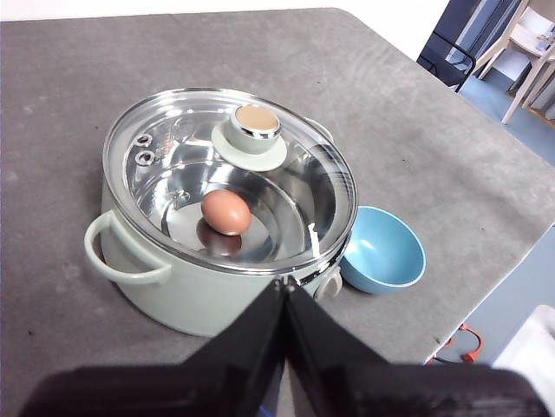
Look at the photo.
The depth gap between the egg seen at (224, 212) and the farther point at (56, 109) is 13.0 centimetres.
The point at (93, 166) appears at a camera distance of 49.9 centimetres.
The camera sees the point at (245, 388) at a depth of 7.0 centimetres.
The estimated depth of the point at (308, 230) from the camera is 44.3 centimetres.
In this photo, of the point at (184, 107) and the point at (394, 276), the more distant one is the point at (394, 276).
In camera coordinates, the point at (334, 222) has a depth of 37.9 centimetres.
